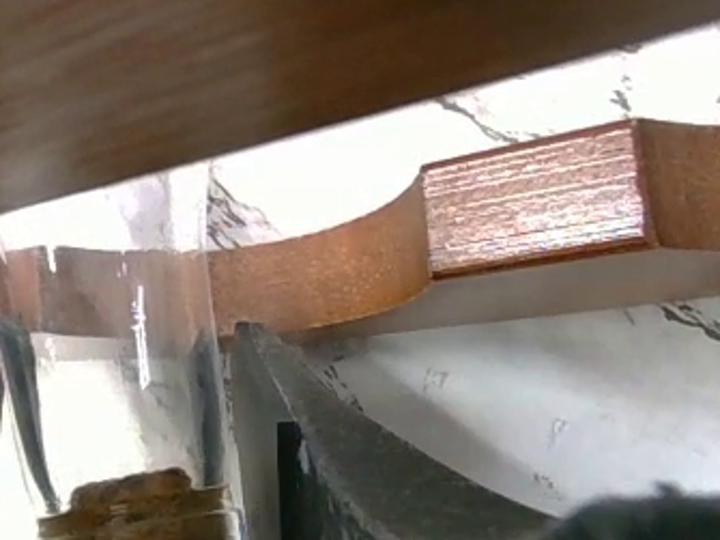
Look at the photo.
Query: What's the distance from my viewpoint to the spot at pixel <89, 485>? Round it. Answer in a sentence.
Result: The distance from the camera to the spot at pixel <89, 485> is 12 centimetres.
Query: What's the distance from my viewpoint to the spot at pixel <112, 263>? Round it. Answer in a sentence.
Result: The distance from the camera to the spot at pixel <112, 263> is 12 centimetres.
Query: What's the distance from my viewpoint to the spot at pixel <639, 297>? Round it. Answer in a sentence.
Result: The distance from the camera to the spot at pixel <639, 297> is 14 centimetres.
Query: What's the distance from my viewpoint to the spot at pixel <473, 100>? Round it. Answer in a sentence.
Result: The distance from the camera to the spot at pixel <473, 100> is 16 centimetres.
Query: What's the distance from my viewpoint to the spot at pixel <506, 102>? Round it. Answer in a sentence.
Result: The distance from the camera to the spot at pixel <506, 102> is 16 centimetres.
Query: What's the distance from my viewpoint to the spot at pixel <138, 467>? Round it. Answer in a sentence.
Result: The distance from the camera to the spot at pixel <138, 467> is 12 centimetres.
